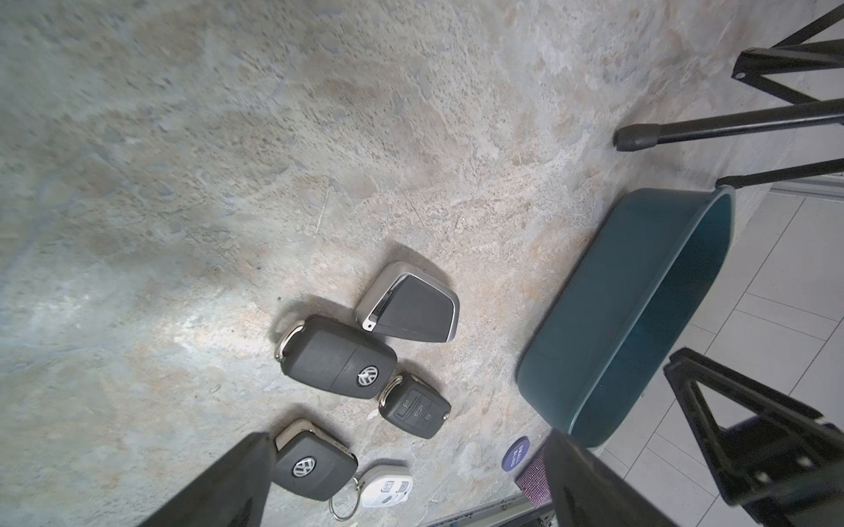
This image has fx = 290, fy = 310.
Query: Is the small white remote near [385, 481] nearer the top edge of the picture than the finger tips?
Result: No.
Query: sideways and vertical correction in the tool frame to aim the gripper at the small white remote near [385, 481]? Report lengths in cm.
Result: It's 1.9 cm left and 14.0 cm down in the gripper's frame.
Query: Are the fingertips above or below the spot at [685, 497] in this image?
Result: The fingertips appear above the spot at [685, 497] in the image.
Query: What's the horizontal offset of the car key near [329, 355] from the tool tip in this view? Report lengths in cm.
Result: Estimate: 4.0 cm left.
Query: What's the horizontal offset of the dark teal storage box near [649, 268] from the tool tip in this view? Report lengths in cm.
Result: Estimate: 18.3 cm right.
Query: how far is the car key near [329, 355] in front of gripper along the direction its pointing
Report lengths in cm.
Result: Approximately 5.2 cm.
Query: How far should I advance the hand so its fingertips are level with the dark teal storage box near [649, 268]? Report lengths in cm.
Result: Close to 14.2 cm.
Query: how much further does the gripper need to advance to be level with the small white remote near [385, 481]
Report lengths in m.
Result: 0.070 m forward.
